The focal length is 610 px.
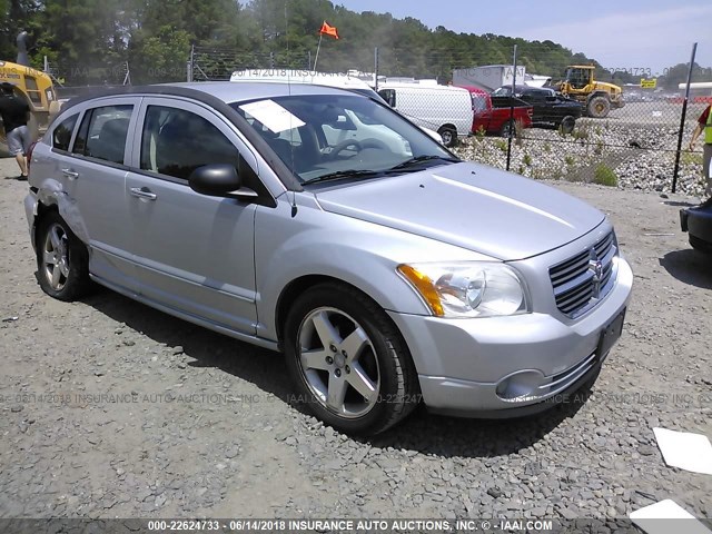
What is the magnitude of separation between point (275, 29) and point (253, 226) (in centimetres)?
1567

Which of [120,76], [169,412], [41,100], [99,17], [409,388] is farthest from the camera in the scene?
[99,17]

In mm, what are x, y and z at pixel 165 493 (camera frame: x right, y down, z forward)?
(-843, 1001, 2691)

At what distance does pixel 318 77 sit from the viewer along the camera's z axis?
477 inches

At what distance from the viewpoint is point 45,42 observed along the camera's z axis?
42156 mm

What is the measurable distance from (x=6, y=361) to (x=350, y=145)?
8.60 feet

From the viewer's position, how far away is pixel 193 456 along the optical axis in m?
2.94

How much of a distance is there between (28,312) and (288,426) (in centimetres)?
272

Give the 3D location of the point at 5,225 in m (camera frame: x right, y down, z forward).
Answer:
(-4.36, -0.52, 7.57)

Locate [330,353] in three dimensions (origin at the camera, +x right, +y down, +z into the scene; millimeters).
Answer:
(-124, 429, 3027)

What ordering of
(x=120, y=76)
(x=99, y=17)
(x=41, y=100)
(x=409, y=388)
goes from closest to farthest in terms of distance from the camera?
1. (x=409, y=388)
2. (x=41, y=100)
3. (x=120, y=76)
4. (x=99, y=17)

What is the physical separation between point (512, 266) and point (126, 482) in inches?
78.4

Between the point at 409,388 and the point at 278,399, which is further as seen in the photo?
the point at 278,399

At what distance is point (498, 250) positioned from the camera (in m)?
2.70

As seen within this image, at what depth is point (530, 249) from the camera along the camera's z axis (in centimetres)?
274

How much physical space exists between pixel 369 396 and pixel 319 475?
43 cm

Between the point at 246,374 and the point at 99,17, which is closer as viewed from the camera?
the point at 246,374

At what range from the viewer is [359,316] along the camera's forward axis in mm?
2822

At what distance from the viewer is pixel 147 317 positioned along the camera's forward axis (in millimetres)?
4602

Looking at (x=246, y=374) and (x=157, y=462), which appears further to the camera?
(x=246, y=374)

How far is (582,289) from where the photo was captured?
2.94 meters

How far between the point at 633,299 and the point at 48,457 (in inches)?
167

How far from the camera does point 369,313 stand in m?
2.78
